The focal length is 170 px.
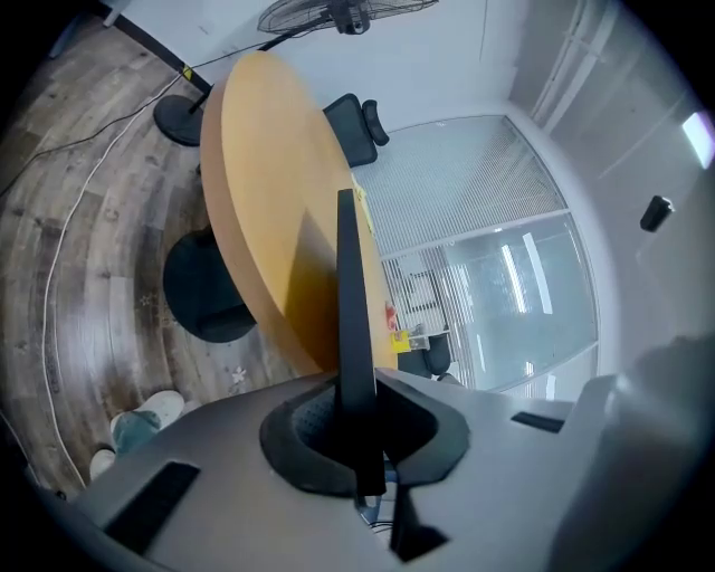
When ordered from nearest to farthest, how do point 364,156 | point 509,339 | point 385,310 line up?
point 385,310 < point 509,339 < point 364,156

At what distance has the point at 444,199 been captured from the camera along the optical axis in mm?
1014

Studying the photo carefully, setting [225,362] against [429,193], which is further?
[429,193]

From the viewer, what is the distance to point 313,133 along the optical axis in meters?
0.263

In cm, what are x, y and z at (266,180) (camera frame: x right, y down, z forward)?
(-6.8, -7.8, 10.4)

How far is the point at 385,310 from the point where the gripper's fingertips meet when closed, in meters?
0.505

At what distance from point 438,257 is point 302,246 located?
3.520 ft

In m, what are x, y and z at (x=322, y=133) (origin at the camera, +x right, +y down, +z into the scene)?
(-0.093, -0.398, 0.346)

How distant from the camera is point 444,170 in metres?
1.021

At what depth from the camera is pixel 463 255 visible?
0.992 meters

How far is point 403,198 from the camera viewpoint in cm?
108.3

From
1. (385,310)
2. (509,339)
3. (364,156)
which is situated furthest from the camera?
(364,156)

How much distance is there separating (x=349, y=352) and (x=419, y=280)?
105.0 centimetres

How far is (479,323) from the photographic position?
0.939 meters

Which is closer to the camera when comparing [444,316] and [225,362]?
[225,362]

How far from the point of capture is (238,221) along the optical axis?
0.076 m

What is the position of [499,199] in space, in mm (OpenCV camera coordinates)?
(1005, -615, 910)

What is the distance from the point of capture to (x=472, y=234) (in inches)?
37.75

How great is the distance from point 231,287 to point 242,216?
2.658 feet

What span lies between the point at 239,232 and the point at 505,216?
1430mm

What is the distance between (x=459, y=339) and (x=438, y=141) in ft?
4.985

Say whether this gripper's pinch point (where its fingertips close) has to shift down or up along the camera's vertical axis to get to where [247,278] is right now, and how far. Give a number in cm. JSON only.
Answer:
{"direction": "up", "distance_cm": 5.8}

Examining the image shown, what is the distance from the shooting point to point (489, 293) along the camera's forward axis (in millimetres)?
933

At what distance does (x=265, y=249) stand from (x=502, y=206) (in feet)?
4.735

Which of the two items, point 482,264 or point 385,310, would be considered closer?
point 385,310

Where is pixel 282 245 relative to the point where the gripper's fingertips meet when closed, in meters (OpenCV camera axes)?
(-0.061, -0.082, 0.000)

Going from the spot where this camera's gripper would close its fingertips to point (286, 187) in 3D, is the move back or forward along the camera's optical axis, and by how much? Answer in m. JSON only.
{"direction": "forward", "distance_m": 0.021}
